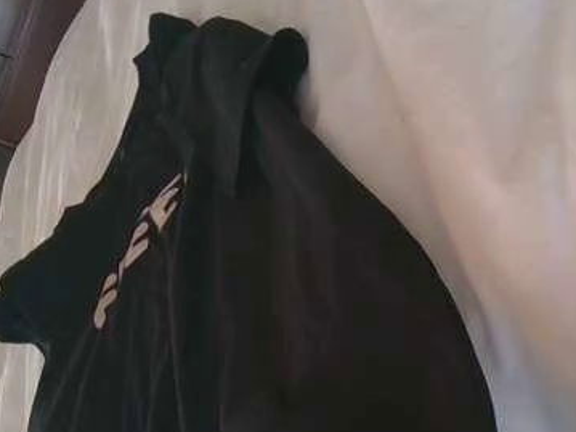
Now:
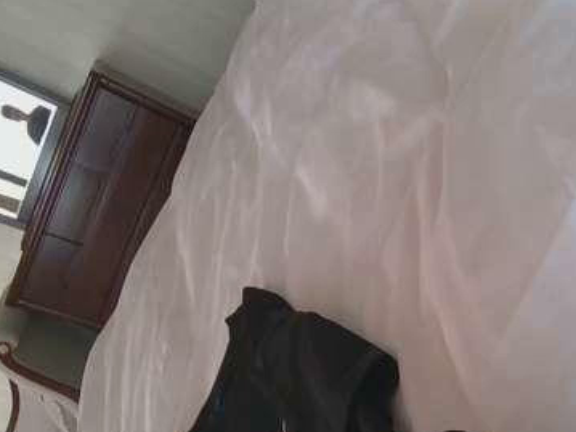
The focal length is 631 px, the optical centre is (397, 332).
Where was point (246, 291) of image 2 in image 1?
[153, 19]
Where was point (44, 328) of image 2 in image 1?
out of view
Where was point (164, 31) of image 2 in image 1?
out of view
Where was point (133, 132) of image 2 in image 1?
out of view
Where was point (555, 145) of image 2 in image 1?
out of view
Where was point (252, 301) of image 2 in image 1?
[160, 29]
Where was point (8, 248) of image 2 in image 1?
out of view
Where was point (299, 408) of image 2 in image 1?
[200, 128]
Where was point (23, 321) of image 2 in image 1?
out of view
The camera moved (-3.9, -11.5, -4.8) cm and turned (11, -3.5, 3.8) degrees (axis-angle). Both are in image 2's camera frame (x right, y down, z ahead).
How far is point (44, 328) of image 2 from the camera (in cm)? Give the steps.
Match in image 1: out of view, so can't triangulate
Depth ≈ 300.9 cm
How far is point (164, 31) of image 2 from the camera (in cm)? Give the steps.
Match in image 1: out of view, so can't triangulate
Depth ≈ 301.8 cm
